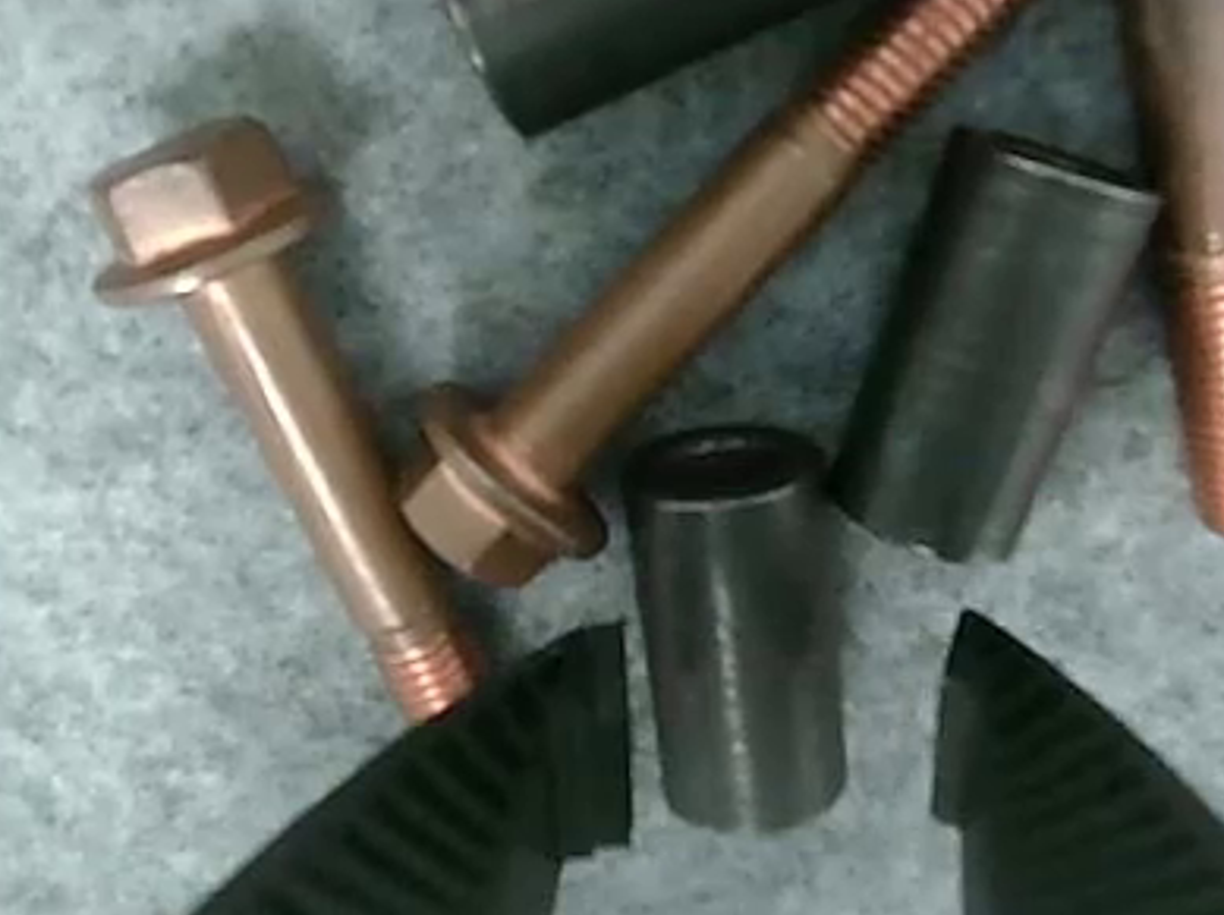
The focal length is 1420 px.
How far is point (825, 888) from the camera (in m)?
0.154
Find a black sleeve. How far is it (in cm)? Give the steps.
Pixel: (734, 633)
Endpoints: (726, 425), (771, 831)
Size in the image = √((771 − 726)² + (831 − 425)²) = 408 px
Physical size ≈ 3.8 cm
Distance = focal length × physical size ÷ size in the image = 1420 × 3.8 ÷ 408 = 13.2 cm
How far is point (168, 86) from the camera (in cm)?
12.2
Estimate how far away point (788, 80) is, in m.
0.123
